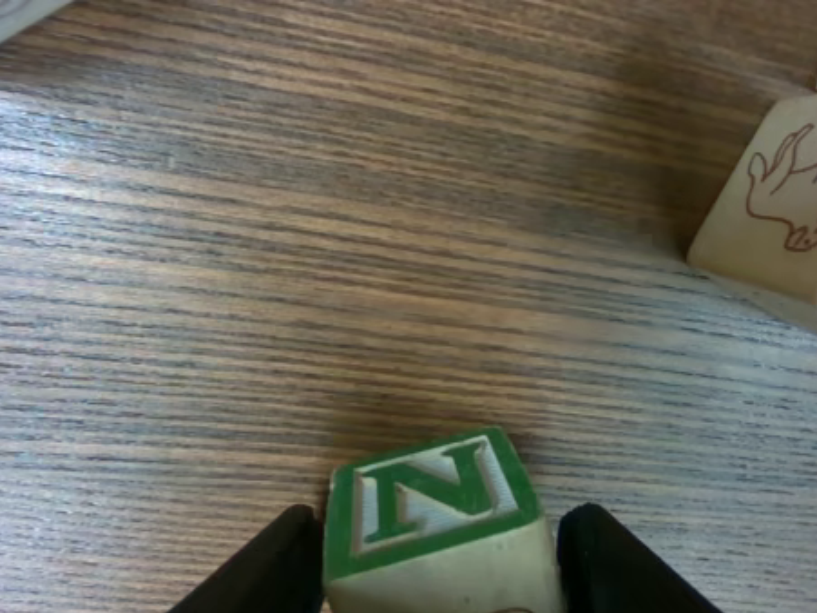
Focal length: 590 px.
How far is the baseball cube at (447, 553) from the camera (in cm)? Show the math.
Actual size: about 2.9 cm
Opposite edges: (324, 575), (551, 535)
Size in the image = sqrt((551 - 324)^2 + (575 - 535)^2) = 230 px
Depth = focal length * actual size / size in the image = 590 * 2.9 / 230 = 7.4 cm
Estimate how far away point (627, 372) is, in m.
0.10
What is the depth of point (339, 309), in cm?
9.5
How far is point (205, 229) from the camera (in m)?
0.09
